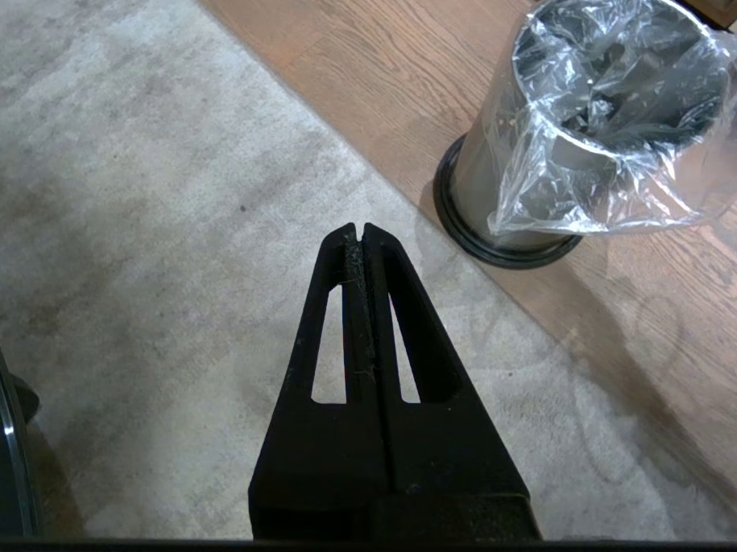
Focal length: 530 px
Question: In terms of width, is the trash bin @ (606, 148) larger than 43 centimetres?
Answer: no

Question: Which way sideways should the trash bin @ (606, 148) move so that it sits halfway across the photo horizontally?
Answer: left

